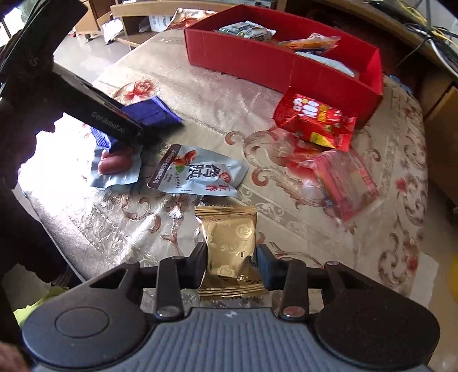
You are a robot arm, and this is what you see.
After turning this image a quarter turn counterclockwise, is the gold packet @ (229, 235) below or above the pale blue sausage packet @ (117, 169)?
A. below B. above
Answer:
B. above
Reading the image from its right edge, does the pale blue sausage packet @ (117, 169) come later than the gold packet @ (229, 235)?
A. no B. yes
Answer:
B. yes
